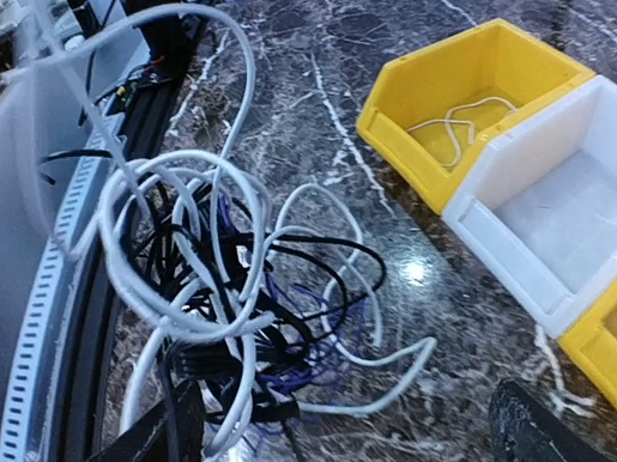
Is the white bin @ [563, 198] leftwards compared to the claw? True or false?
false
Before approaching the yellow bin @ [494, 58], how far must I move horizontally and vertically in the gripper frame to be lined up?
Go 14.7 cm to the right and 4.9 cm up.
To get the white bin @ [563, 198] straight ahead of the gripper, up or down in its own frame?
To aim directly at the white bin @ [563, 198], the end effector must shift, in its own frame, down.
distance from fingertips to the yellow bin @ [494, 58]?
37.3 cm, roughly.
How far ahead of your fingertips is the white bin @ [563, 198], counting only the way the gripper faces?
About 22.1 cm.
